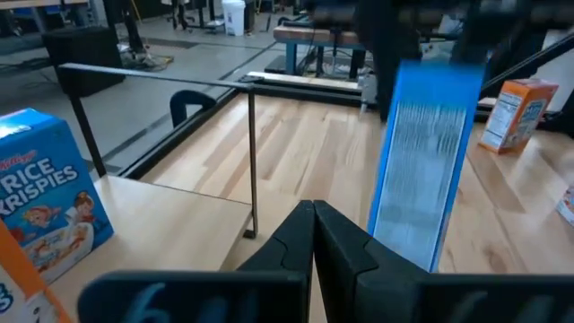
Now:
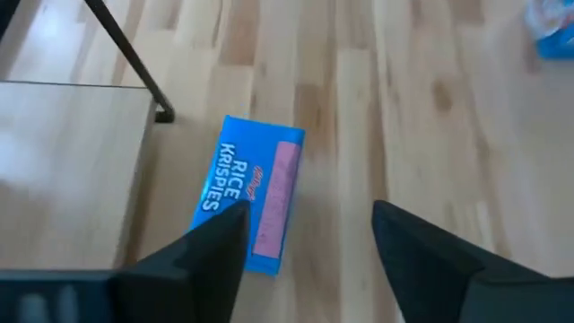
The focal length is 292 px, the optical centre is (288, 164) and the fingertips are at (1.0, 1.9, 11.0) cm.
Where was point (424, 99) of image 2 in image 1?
[477, 258]
